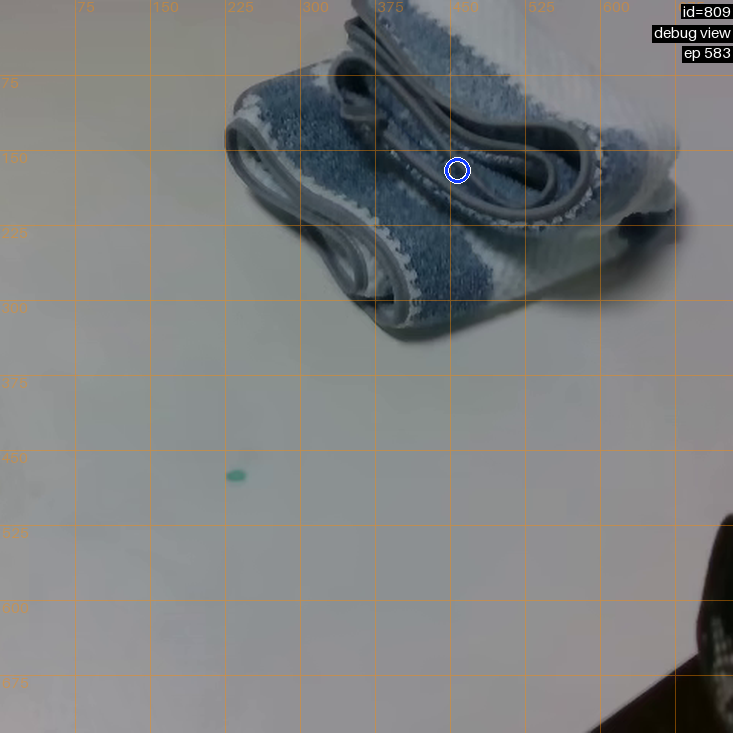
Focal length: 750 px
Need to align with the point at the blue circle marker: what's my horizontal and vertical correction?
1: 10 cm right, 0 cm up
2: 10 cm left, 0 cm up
1
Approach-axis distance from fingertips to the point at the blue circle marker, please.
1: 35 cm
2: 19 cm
1
